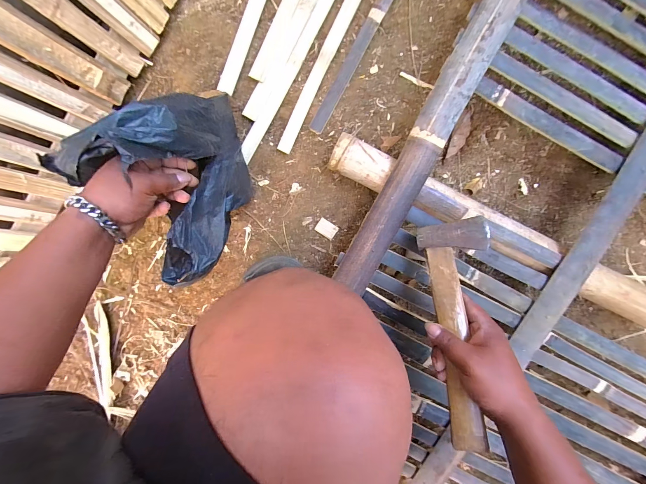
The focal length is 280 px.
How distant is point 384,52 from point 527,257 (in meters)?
0.392

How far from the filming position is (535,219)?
0.486 meters

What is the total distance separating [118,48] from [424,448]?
0.794 metres

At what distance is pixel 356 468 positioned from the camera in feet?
0.398

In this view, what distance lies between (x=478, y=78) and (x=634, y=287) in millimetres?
403

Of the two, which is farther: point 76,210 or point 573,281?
point 573,281

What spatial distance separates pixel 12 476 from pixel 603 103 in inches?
26.95

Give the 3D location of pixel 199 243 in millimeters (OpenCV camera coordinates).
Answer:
(-166, 2, 382)

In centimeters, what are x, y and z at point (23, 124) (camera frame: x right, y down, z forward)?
(-39.2, -15.4, 37.2)

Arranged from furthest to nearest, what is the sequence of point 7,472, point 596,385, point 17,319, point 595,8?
point 596,385
point 595,8
point 17,319
point 7,472

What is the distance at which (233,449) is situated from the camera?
0.121 m

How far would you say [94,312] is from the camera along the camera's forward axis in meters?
0.518

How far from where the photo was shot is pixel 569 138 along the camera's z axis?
1.317ft

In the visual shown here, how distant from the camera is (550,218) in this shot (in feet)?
1.584

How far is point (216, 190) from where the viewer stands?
400 millimetres

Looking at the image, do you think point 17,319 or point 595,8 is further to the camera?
point 595,8

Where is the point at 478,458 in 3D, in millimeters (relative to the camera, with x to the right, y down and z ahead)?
(272, 379, 496)

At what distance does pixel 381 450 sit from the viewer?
126 mm

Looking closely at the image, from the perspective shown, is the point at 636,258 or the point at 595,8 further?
the point at 636,258

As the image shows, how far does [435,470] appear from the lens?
483mm

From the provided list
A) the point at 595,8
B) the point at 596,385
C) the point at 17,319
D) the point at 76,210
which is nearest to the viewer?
the point at 17,319

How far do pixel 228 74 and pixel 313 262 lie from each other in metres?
0.343

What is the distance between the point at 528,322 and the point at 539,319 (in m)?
0.015
